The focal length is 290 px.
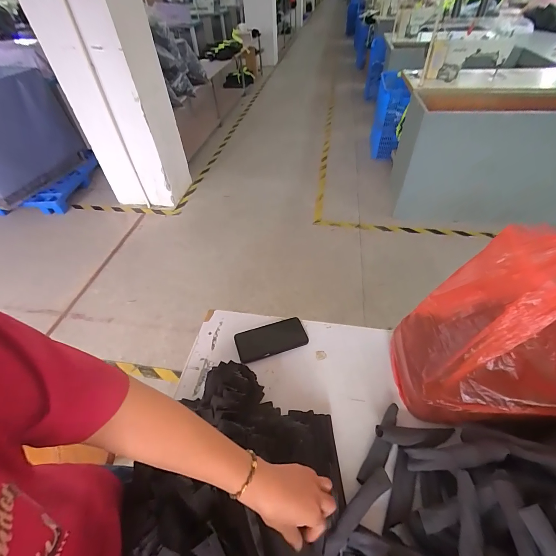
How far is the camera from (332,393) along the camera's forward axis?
61.3 cm

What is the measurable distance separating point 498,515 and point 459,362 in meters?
0.205

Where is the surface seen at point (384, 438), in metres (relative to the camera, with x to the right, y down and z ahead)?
(0.189, 0.284, 0.513)

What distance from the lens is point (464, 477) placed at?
0.423 meters

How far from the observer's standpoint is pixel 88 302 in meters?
1.841

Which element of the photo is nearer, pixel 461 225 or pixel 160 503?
pixel 160 503

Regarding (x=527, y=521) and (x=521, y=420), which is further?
(x=521, y=420)

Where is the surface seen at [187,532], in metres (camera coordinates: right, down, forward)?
(-0.124, 0.348, 0.398)

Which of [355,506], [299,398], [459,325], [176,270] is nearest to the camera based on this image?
[355,506]

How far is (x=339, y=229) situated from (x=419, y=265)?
65.2 centimetres

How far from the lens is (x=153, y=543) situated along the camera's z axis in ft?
1.344

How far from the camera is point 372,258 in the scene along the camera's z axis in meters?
2.103

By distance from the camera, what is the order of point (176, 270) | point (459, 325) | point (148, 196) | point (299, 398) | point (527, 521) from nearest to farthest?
point (527, 521) → point (459, 325) → point (299, 398) → point (176, 270) → point (148, 196)

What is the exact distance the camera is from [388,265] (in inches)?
80.12

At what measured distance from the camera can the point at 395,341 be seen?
64.5 centimetres

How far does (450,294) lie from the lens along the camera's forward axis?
51.0cm

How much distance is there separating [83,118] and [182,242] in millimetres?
1098

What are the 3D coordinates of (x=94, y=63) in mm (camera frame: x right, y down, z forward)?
(-1042, -1218, 1656)

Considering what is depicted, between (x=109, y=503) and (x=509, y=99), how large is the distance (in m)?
2.722

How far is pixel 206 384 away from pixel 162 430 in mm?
210

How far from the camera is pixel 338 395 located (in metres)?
0.609

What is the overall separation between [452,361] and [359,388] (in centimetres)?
21.5

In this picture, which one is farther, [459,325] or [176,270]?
[176,270]
